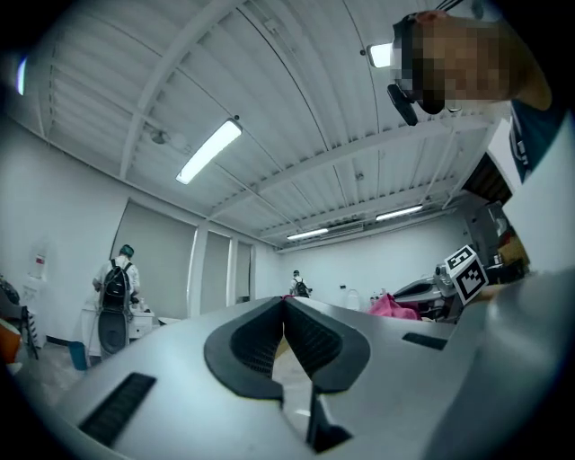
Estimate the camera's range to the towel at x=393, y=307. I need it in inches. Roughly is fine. 8 inches.
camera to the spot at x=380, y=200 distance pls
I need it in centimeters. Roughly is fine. 275 centimeters.
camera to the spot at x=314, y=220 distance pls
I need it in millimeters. 3506 millimeters.
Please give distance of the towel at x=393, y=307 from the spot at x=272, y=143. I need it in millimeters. 1901 millimeters.
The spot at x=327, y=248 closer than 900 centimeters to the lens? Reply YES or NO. YES.
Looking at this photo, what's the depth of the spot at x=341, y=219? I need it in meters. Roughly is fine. 3.78 meters.
